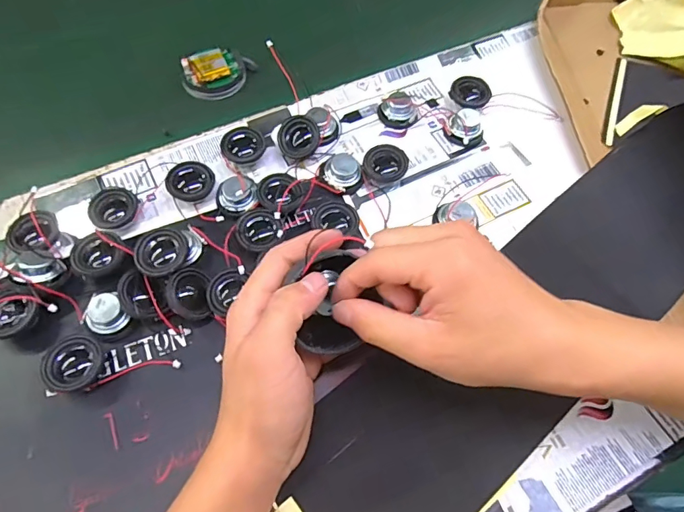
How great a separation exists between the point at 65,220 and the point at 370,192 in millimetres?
242

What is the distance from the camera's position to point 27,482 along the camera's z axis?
0.272 m

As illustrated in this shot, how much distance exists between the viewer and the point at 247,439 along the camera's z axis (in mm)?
225

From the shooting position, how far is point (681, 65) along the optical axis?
441 millimetres

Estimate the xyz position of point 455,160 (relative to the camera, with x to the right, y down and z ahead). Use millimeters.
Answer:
(99, -83, 398)

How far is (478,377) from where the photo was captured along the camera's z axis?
22.8 centimetres

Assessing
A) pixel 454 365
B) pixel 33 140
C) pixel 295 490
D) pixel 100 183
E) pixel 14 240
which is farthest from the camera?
pixel 33 140

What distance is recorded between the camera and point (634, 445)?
29.5 centimetres

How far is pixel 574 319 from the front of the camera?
236 millimetres

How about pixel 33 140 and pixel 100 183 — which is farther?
pixel 33 140

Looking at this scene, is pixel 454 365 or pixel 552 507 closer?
pixel 454 365

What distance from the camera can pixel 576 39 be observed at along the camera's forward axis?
46.5 centimetres

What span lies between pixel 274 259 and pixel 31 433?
189mm

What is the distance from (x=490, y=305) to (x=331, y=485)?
0.485 ft

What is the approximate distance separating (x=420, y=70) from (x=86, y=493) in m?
0.429

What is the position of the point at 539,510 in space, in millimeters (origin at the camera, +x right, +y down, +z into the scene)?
(119, 153, 275)

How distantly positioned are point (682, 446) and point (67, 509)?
384 millimetres

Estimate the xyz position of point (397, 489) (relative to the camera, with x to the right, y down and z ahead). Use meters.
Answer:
(0.033, 0.140, 0.273)

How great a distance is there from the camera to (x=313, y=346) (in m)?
0.270

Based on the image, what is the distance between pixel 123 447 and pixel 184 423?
3.7 centimetres

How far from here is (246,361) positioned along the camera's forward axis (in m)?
0.222

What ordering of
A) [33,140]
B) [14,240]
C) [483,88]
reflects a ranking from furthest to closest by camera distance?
[33,140] → [483,88] → [14,240]

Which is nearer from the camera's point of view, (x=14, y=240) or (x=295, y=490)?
(x=295, y=490)
